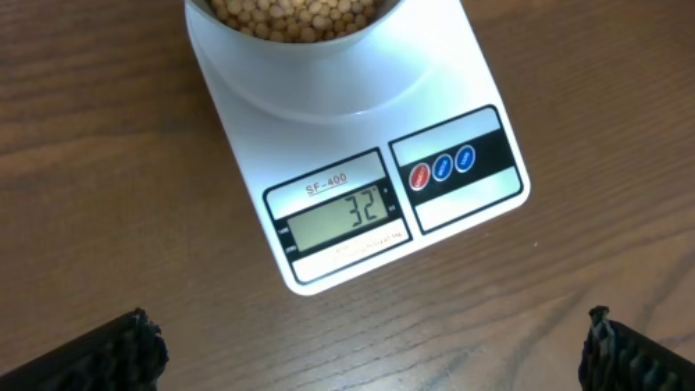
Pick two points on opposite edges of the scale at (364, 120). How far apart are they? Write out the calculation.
Physical size: about 15.0 cm
Edges: (222, 119), (468, 25)
Size in pixels = sqrt((468 - 222)^2 + (119 - 25)^2) = 263 px
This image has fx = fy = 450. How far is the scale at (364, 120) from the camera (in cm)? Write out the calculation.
Distance from the camera = focal length * physical size / size in pixels = 450 * 15.0 / 263 = 25.7 cm
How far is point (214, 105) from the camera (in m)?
0.26
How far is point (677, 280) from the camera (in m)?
0.29
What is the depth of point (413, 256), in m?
0.27
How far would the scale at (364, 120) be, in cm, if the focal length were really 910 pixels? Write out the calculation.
Distance from the camera = focal length * physical size / size in pixels = 910 * 15.0 / 263 = 51.9 cm
